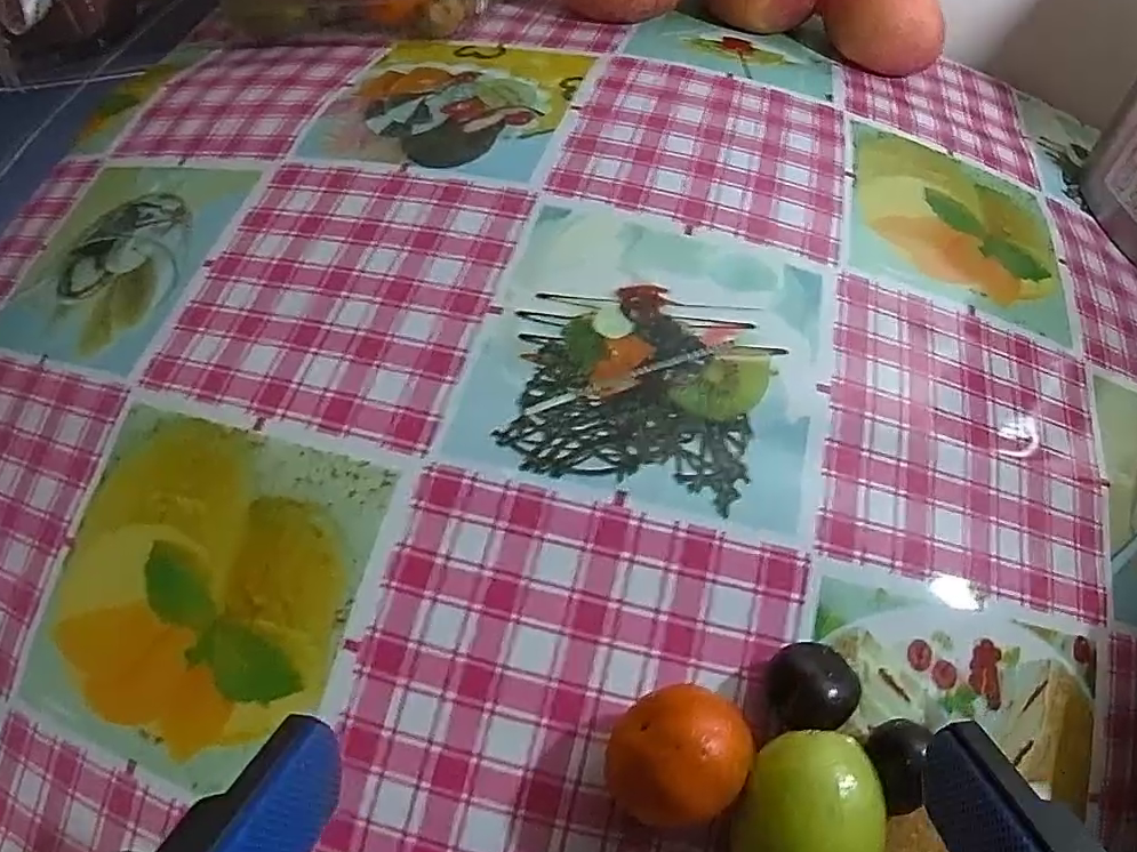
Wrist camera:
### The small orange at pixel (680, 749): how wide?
Approx. 3.6 centimeters.

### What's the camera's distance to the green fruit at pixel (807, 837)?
Approx. 14.2 centimeters.

